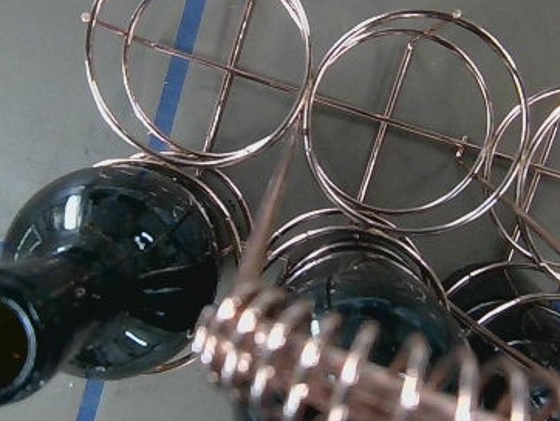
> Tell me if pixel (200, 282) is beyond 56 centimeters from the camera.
no
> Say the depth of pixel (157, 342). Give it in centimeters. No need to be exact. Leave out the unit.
23
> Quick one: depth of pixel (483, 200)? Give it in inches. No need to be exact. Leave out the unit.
15
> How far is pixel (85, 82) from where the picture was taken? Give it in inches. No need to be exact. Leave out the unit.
15
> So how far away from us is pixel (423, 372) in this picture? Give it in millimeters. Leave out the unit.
147
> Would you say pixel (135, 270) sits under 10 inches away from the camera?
yes
